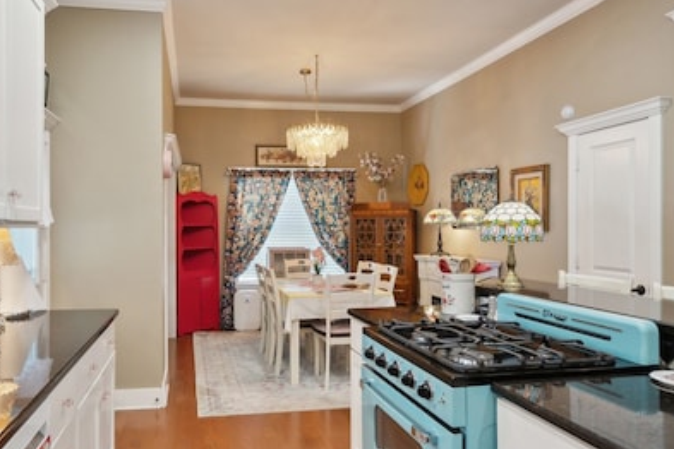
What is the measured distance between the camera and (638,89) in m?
3.59

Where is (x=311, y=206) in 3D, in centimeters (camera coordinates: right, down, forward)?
(-37, -24, 690)

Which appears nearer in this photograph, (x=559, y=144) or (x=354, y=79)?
(x=559, y=144)

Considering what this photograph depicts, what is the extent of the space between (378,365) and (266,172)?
4951mm

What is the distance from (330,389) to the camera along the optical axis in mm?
4162

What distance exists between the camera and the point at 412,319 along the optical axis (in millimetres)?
2318

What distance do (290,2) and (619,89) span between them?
2.35 meters

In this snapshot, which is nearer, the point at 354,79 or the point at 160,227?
the point at 160,227

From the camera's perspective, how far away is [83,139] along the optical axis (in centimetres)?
351

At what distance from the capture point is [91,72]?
3.52 m

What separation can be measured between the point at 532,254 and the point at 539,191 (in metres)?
0.56

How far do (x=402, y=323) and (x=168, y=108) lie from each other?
377cm

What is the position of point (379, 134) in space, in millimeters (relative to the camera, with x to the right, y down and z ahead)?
(556, -1234, 7205)

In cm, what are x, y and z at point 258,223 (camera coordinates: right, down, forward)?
(-106, -1, 672)

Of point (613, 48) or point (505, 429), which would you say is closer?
point (505, 429)

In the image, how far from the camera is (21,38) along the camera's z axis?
192 centimetres

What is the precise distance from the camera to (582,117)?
4.04 metres

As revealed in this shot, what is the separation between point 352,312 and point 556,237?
249 centimetres

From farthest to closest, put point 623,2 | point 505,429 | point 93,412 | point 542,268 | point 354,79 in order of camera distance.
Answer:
point 354,79 > point 542,268 > point 623,2 > point 93,412 > point 505,429

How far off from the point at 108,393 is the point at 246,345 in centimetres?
327

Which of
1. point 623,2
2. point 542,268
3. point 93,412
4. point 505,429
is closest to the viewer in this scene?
point 505,429

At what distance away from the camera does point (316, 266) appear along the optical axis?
17.3 ft

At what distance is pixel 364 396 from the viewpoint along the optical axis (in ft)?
7.25
